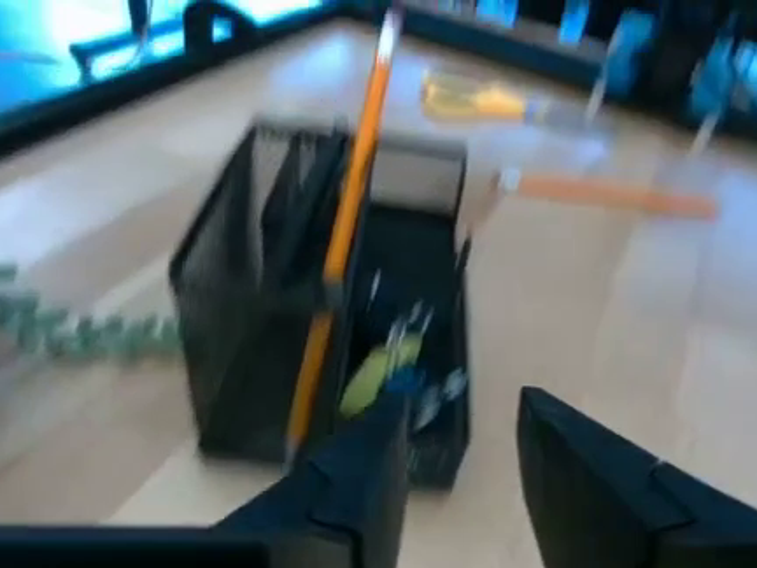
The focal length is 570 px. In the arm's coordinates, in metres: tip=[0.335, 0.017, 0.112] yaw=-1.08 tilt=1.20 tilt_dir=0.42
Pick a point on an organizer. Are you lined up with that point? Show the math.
Organizer: pixel (323, 298)
Spot straight below the gripper: below the picture
Offset right in the picture: about -0.028 m
Offset up in the picture: about 0.068 m
Picture right, in the arm's axes = (cos(yaw), sin(yaw)) = (cos(-1.08), sin(-1.08)) = (0.471, -0.882)
Picture up, in the arm's axes = (-sin(yaw), cos(yaw)) = (0.882, 0.471)
Move = offset right * picture right + offset up * picture up = -0.028 * (0.471, -0.882) + 0.068 * (0.882, 0.471) = (0.047, 0.057) m
Goal = tip + move = (0.335, 0.017) + (0.047, 0.057) = (0.382, 0.074) m
Distance to move = sqrt(0.047^2 + 0.057^2) = 0.074 m
Lined up (within 0.02 m)? 0.074 >= 0.02, so no
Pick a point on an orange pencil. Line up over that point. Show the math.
Orange pencil: pixel (358, 158)
Spot straight below the gripper: below the picture
Offset right in the picture: about -0.023 m
Offset up in the picture: about 0.136 m
Picture right, in the arm's axes = (cos(yaw), sin(yaw)) = (cos(-1.08), sin(-1.08)) = (0.471, -0.882)
Picture up, in the arm's axes = (-sin(yaw), cos(yaw)) = (0.882, 0.471)
Move = offset right * picture right + offset up * picture up = -0.023 * (0.471, -0.882) + 0.136 * (0.882, 0.471) = (0.109, 0.084) m
Goal = tip + move = (0.335, 0.017) + (0.109, 0.084) = (0.444, 0.101) m
Distance to move = sqrt(0.109^2 + 0.084^2) = 0.138 m
Already lined up (within 0.02 m)? 0.138 >= 0.02, so no
